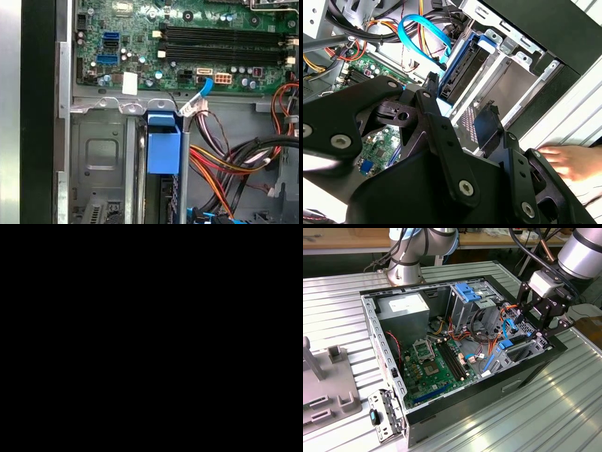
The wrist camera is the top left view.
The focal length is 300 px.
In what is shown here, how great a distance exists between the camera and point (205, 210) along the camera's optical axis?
11.21 inches

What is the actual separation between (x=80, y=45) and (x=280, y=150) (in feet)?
0.793

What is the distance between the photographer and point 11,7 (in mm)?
333

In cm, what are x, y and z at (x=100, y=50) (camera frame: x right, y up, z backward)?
(-5.4, 6.7, -32.6)

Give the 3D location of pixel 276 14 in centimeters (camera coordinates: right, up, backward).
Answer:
(14.5, 11.1, -34.1)

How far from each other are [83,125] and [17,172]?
9.5cm

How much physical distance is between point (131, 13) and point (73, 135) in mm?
152

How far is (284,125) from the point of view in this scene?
33.3 cm

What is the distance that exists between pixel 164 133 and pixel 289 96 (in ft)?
0.727

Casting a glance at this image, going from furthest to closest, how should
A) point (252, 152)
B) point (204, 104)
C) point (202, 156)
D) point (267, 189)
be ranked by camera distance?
point (267, 189) > point (204, 104) > point (252, 152) > point (202, 156)

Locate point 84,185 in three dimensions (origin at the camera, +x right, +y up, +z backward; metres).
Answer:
(-0.076, -0.087, -0.345)

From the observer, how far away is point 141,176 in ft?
0.654

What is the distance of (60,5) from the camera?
17.1cm

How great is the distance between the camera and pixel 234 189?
0.357 meters

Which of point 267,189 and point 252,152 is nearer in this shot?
point 252,152

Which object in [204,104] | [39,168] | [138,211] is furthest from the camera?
[204,104]

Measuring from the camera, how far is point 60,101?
175mm

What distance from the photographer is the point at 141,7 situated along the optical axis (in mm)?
328

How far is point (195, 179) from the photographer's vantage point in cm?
35.5

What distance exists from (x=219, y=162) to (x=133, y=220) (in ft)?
0.375

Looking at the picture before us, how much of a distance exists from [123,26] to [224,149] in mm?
183

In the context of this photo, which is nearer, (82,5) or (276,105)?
(82,5)
